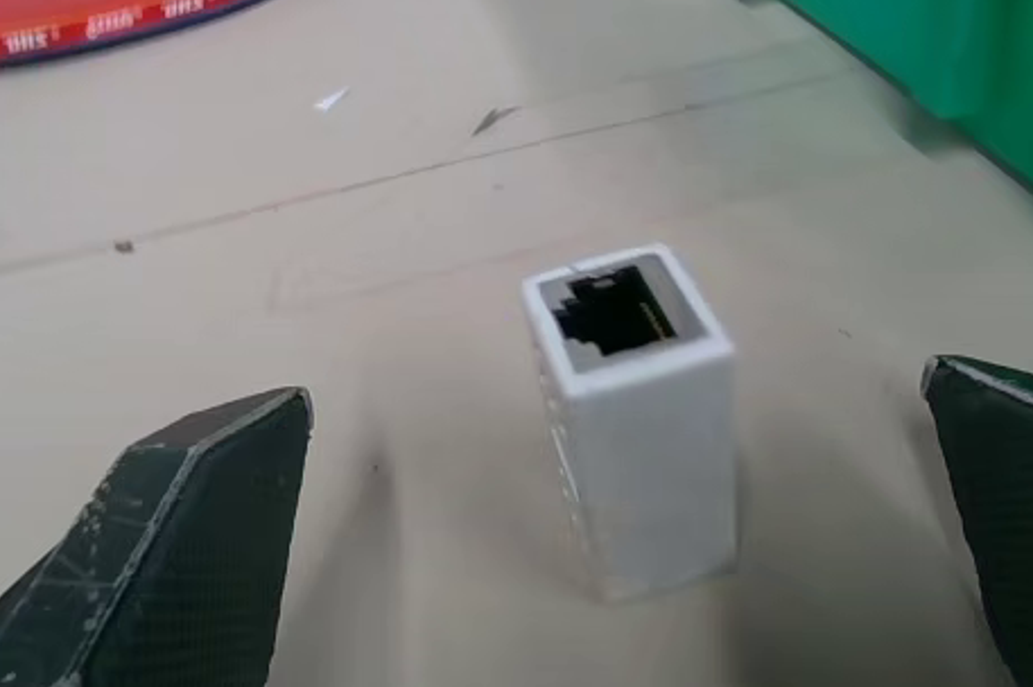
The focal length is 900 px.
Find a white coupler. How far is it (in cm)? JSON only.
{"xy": [631, 421], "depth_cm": 8.6}
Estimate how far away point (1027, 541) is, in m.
0.080
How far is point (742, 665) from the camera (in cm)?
9.2
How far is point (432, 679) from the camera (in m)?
0.096
